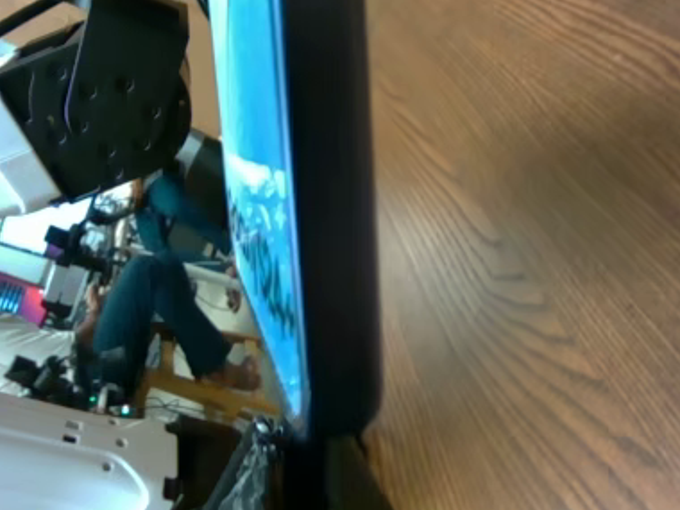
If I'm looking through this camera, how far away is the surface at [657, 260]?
0.315 m
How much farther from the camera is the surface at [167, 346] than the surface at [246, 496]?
2.388 m
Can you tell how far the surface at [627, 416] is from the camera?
0.302 m
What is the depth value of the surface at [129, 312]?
2.147 m
